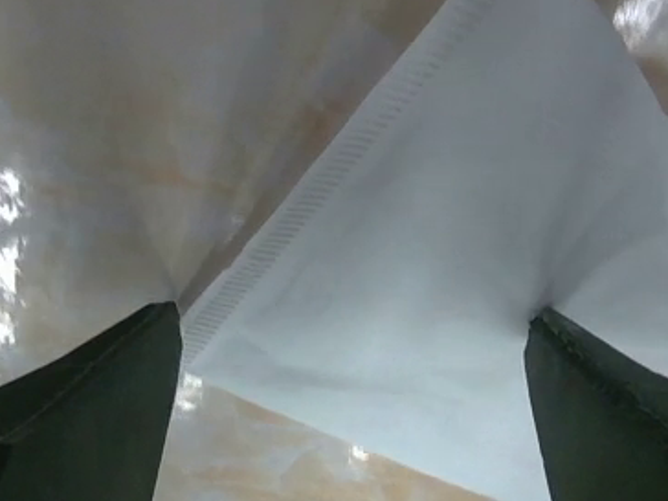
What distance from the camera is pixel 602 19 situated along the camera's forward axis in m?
0.106

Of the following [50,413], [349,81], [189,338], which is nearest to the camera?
[50,413]

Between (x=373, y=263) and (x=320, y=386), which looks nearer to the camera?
(x=373, y=263)

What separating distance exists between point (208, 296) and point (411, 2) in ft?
0.246

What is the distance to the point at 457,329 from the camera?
0.495 feet

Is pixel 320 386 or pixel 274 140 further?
pixel 320 386

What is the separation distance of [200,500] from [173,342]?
79mm

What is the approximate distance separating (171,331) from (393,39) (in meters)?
0.073

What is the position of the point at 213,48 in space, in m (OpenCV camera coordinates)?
(-0.019, -0.032, 0.115)

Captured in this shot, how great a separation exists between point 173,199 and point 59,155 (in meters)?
0.022

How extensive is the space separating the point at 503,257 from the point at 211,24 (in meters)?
0.068

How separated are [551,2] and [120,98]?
7.2 cm

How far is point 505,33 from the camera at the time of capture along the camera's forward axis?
0.357 ft

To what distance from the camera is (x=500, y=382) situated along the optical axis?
0.161 metres

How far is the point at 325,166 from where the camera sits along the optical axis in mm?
128

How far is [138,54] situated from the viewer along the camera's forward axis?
0.117 m

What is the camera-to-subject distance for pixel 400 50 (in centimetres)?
11.2

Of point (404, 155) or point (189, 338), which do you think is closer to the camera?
point (404, 155)

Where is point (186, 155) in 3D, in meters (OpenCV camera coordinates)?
(-0.026, -0.017, 0.129)

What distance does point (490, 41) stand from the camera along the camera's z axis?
0.361 feet

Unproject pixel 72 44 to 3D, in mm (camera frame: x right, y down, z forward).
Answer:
(-43, -34, 116)

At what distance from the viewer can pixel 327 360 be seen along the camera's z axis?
16.1cm

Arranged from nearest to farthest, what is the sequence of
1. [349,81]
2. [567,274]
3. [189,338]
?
1. [349,81]
2. [567,274]
3. [189,338]
